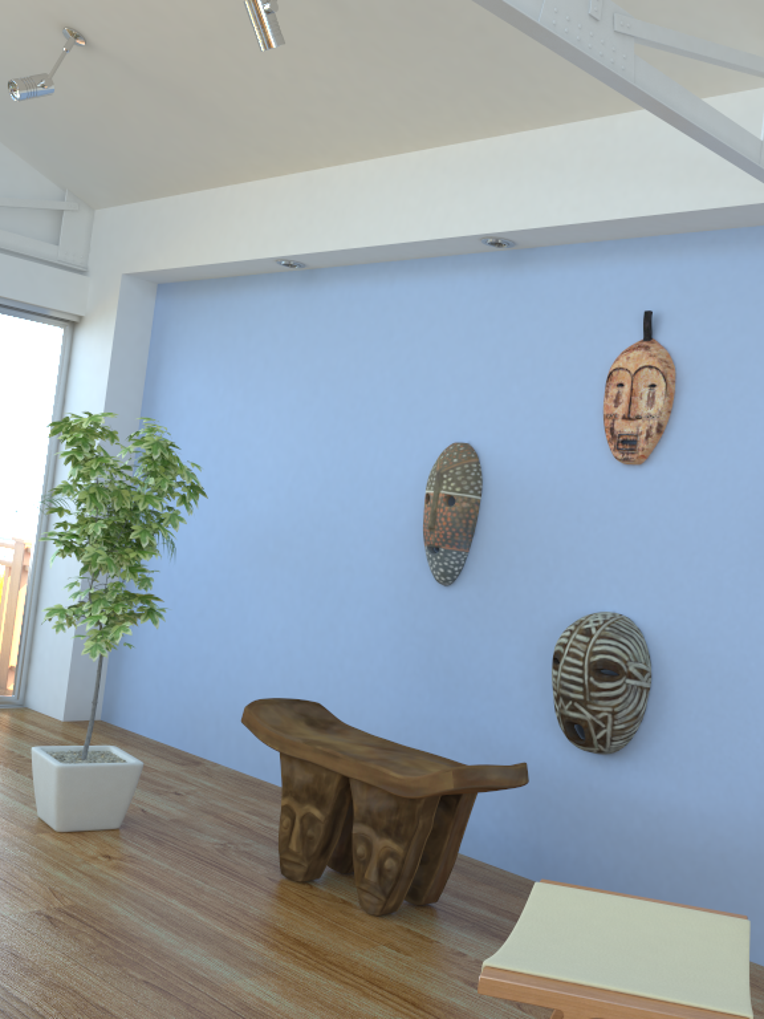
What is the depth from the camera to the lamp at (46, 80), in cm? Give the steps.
Edges: (16, 101), (83, 36)
True size across the line of sight ~ 36.1 cm
Size in pixels = sqrt((83 - 16)**2 + (101 - 36)**2) = 93 px
Focal length ~ 1180 px
Depth = focal length * true size / size in pixels = 1180 * 36.1 / 93 = 458.0 cm
